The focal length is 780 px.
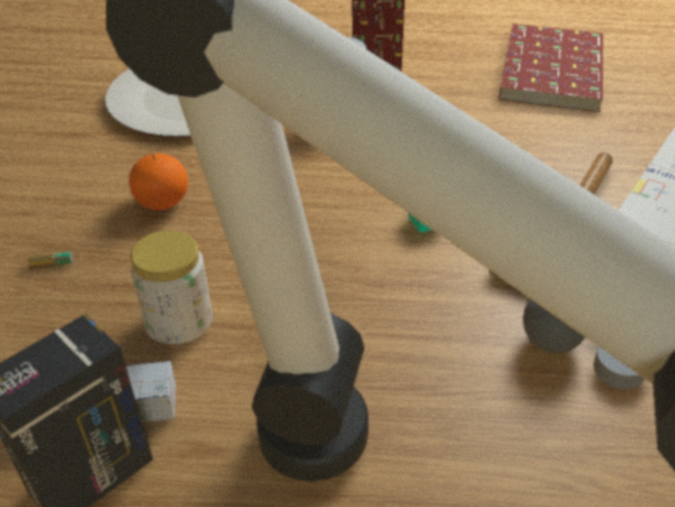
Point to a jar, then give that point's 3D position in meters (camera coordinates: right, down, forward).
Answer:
(171,287), at (-0.174, 0.036, 0.826)

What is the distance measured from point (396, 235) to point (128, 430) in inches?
17.50

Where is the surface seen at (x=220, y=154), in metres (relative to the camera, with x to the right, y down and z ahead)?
(-0.081, -0.069, 0.543)

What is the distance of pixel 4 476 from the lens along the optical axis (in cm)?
76.8

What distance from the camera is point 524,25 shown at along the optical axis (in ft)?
4.701

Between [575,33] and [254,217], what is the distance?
40.87 inches

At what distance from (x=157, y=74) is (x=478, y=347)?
520mm

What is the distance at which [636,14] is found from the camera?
1517 mm

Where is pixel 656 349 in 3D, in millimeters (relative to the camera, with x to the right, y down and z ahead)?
(155, 47, 374)

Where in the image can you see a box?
[67, 417]

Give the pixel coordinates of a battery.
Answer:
(50,260)

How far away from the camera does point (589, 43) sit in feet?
4.517

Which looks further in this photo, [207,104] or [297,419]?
[297,419]

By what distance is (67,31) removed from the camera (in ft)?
4.846

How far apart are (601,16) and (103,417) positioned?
49.30 inches

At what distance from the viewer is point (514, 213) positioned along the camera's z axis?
0.398m

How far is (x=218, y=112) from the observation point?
52.1 cm

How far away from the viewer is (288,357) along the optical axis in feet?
2.203
